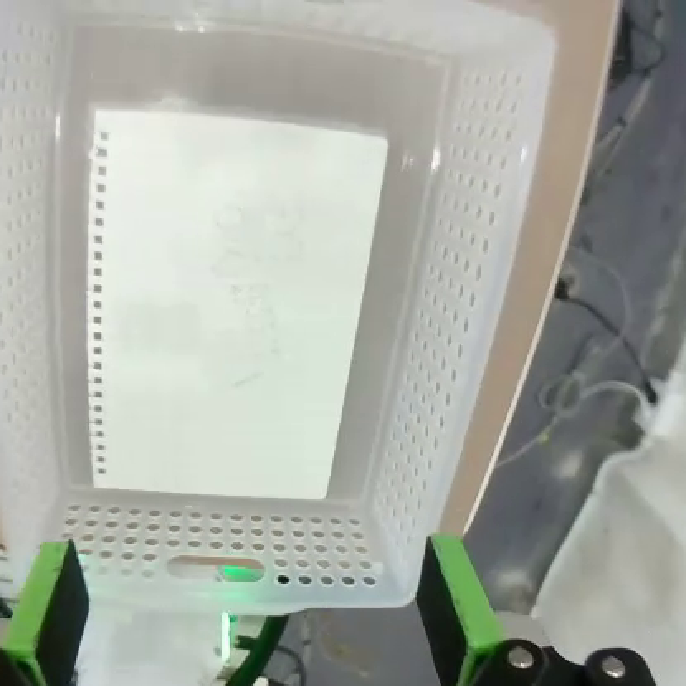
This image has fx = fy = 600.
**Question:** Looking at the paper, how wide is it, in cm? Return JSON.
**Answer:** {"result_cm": 14}

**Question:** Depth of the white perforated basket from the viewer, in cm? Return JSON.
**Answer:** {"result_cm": 25}

